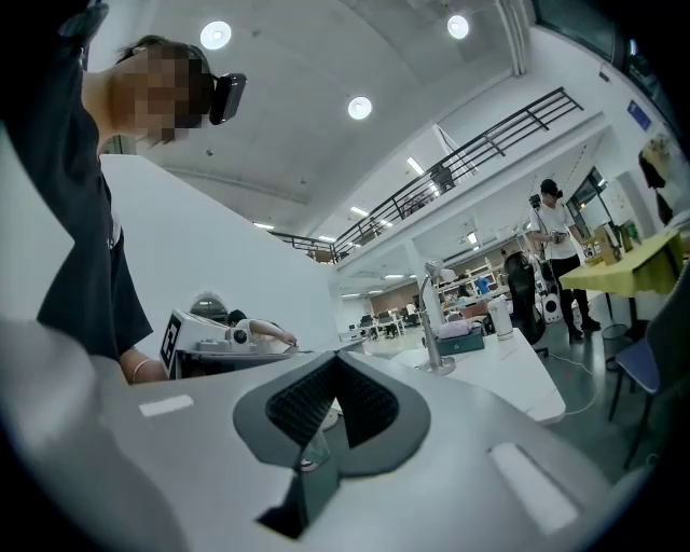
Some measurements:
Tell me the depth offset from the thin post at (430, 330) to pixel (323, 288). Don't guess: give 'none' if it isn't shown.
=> 2.01 m
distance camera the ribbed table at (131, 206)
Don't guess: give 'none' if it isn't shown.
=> none
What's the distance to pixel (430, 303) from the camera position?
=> 2.82 m
